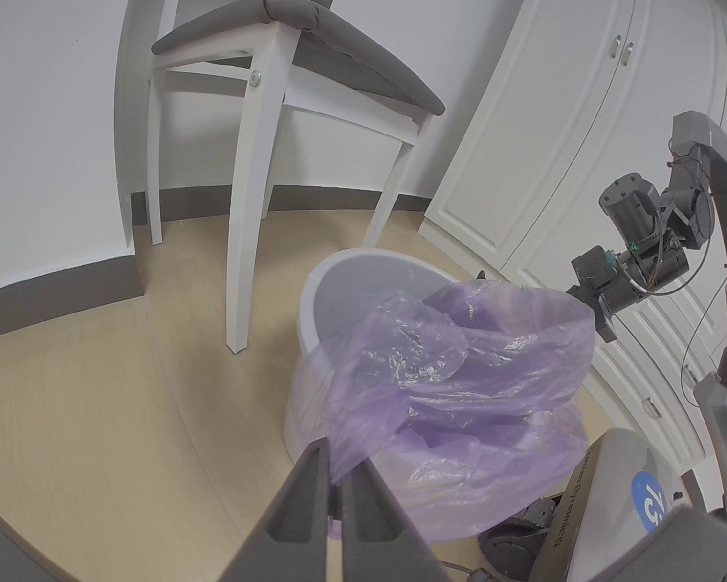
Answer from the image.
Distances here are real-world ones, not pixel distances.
Q: Any idea how far pixel (x=408, y=266) is from pixel (x=231, y=248)?
A: about 207mm
Q: Any idea how far pixel (x=416, y=191) is from pixel (x=162, y=157)?
A: about 1153mm
Q: Any idea how far pixel (x=522, y=138) is from pixel (x=190, y=201)?
A: about 1087mm
